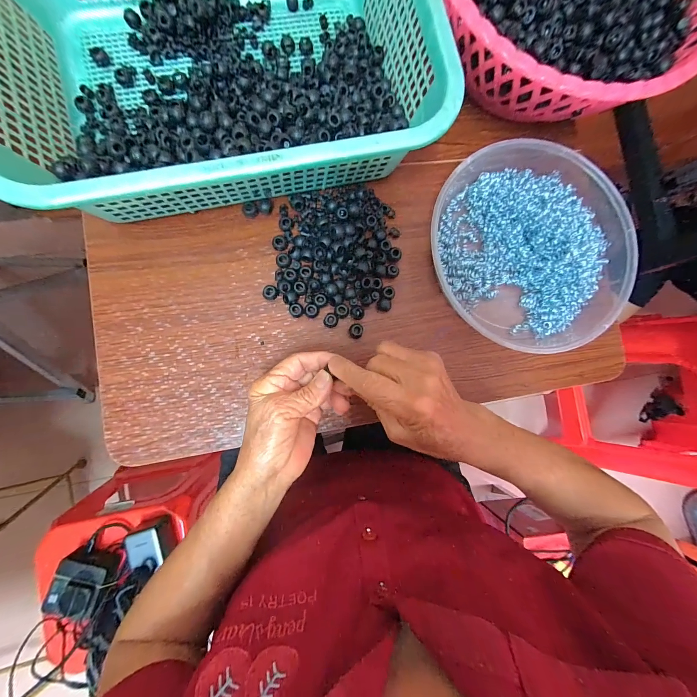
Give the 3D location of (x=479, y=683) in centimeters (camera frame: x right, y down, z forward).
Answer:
(6.9, 17.5, 15.8)

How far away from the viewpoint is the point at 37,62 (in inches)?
11.45

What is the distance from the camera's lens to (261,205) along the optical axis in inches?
12.75

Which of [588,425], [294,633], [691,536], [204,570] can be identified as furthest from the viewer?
[691,536]

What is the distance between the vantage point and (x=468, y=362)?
1.132ft

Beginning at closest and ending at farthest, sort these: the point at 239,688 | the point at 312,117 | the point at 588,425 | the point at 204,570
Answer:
the point at 239,688
the point at 204,570
the point at 312,117
the point at 588,425

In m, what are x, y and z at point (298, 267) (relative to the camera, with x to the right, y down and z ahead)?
(-0.053, -0.086, 0.320)

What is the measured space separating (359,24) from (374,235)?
25.4 cm

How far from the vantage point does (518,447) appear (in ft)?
0.834

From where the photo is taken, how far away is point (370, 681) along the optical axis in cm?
15.8

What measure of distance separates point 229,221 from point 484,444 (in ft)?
1.096

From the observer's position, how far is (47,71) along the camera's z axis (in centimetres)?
29.9

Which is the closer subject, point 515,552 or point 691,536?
point 515,552

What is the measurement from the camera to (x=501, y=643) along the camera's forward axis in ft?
0.543

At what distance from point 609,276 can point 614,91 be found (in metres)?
0.177

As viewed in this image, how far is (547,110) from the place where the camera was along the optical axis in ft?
1.027

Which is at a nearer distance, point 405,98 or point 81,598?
point 405,98

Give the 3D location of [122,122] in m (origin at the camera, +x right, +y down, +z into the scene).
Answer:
(-0.234, -0.235, 0.314)

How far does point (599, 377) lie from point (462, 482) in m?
0.217

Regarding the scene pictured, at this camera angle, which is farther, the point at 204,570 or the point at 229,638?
the point at 204,570

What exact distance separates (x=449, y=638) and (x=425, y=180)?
1.367ft

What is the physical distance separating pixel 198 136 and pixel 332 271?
17.1cm

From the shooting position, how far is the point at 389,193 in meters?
0.358
